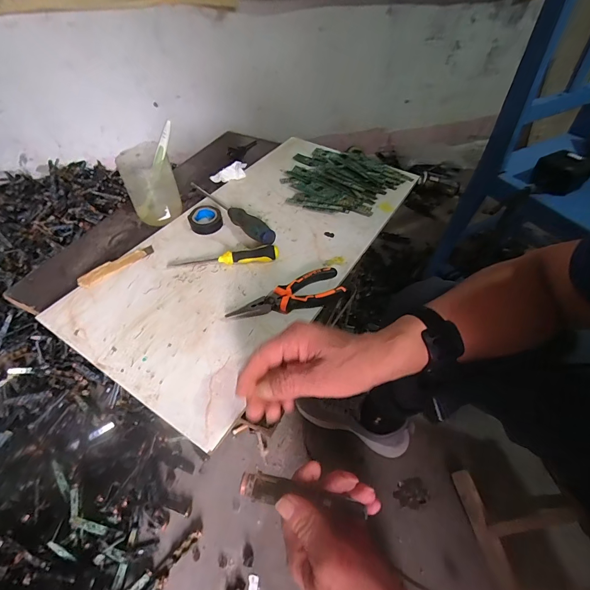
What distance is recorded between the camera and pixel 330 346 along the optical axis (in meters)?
0.282

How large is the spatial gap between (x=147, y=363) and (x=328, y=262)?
273 mm

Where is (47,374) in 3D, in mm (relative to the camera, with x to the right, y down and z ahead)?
(-583, 186, 782)

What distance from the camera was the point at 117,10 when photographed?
0.888 m

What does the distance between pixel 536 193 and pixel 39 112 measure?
1.395m

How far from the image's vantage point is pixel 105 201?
44.69 inches

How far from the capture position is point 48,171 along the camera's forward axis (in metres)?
1.174

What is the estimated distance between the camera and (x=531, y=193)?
60.5 centimetres

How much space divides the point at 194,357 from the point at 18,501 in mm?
559

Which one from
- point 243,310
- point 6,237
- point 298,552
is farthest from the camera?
point 6,237

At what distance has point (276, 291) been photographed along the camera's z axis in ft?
1.429

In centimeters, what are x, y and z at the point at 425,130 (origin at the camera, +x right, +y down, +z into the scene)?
(47.0, -59.1, 119.0)

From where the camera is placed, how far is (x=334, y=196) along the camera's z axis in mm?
564

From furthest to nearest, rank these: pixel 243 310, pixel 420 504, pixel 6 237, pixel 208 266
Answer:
pixel 6 237
pixel 420 504
pixel 208 266
pixel 243 310

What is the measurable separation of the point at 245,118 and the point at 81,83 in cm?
52.0

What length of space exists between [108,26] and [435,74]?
37.50 inches

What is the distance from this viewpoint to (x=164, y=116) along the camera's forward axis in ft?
3.754

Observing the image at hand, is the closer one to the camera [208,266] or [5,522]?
[208,266]

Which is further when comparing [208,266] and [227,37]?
[227,37]

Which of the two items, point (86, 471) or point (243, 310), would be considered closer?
point (243, 310)

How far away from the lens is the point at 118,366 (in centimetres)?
37.6

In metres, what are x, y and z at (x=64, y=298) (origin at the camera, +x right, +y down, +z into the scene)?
(-0.303, 0.005, 0.436)

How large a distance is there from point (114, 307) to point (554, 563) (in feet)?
2.713
